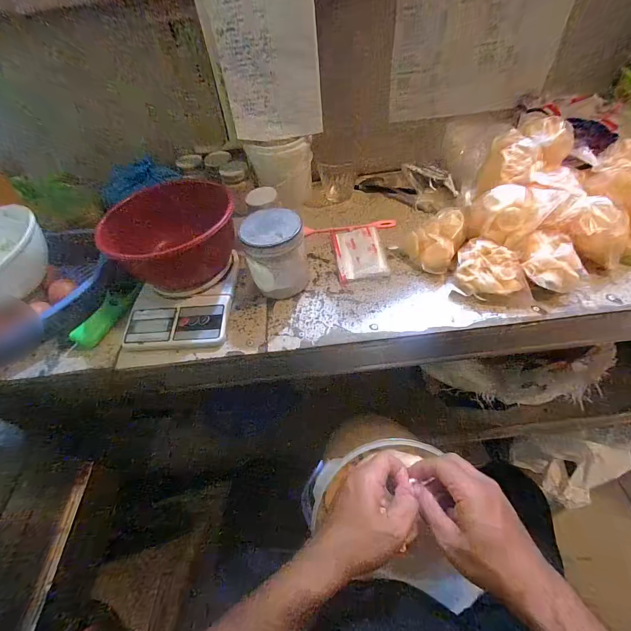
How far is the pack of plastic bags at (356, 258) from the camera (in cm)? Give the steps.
Opposite edges: (355, 228), (365, 279)
Actual size ≈ 8.6 cm
Size in the image = √((365 − 355)² + (279 − 228)²) = 52 px
Focal length ≈ 320 px
Depth = focal length × actual size ÷ size in the image = 320 × 8.6 ÷ 52 = 52.9 cm
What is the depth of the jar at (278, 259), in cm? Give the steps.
Opposite edges: (274, 207), (274, 299)
Actual size ≈ 13.7 cm
Size in the image = 299 − 207 = 92 px
Depth = focal length × actual size ÷ size in the image = 320 × 13.7 ÷ 92 = 47.7 cm
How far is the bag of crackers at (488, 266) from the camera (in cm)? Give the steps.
Opposite edges: (453, 274), (525, 274)
Actual size ≈ 10.0 cm
Size in the image = 525 − 453 = 72 px
Depth = focal length × actual size ÷ size in the image = 320 × 10.0 ÷ 72 = 44.4 cm
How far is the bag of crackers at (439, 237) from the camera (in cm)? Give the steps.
Opposite edges: (441, 210), (441, 274)
Actual size ≈ 9.9 cm
Size in the image = 274 − 210 = 64 px
Depth = focal length × actual size ÷ size in the image = 320 × 9.9 ÷ 64 = 49.5 cm
